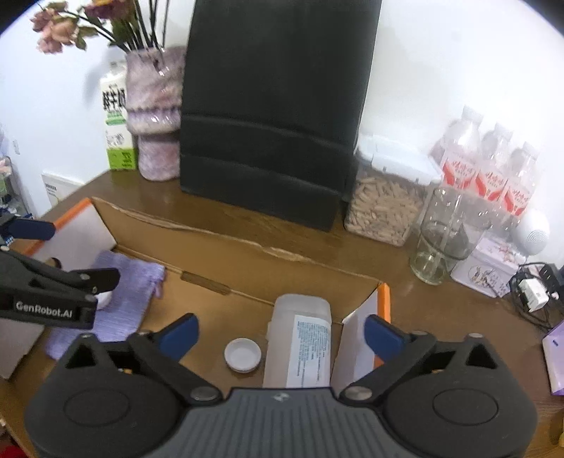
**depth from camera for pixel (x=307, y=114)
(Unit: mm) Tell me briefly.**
Close to 282 mm.

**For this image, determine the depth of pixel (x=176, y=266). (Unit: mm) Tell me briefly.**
Approximately 272 mm.

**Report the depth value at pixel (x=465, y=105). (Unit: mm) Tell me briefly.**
That's 278 mm.

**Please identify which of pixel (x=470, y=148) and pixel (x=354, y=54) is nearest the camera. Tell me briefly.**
Pixel (x=354, y=54) is nearer.

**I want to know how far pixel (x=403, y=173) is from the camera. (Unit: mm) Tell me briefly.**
282 mm.

